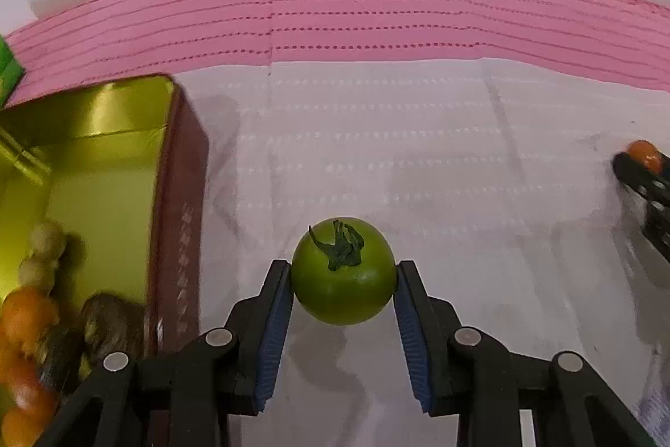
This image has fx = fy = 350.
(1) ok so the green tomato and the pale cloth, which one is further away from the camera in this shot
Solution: the pale cloth
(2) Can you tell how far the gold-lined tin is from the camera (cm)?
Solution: 17.6 centimetres
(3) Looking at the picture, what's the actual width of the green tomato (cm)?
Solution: 3.4 centimetres
